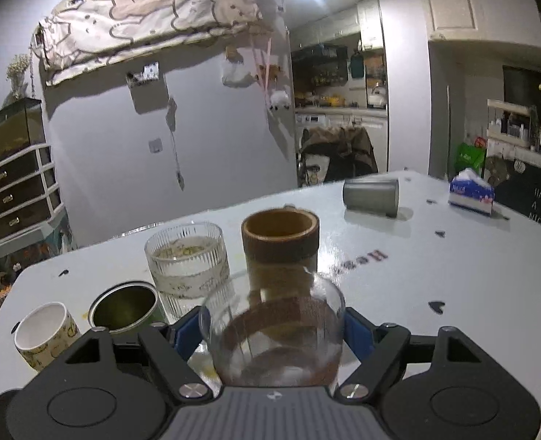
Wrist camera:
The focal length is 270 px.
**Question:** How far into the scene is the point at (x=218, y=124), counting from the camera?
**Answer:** 1133 millimetres

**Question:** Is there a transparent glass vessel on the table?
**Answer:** Yes, there is a transparent glass vessel on the table.

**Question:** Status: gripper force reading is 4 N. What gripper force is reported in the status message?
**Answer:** 4 N

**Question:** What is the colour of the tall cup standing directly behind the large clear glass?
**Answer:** The tall cup is brown.

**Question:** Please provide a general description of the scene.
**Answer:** Several cups and clear glass vessels are gathered on a pale tabletop, with dark gripper parts visible along the lower edge. Behind them are a plain grey partition, a set of drawers on the left and shelving holding assorted items.

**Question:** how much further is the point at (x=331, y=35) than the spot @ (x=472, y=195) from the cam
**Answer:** 1738 millimetres

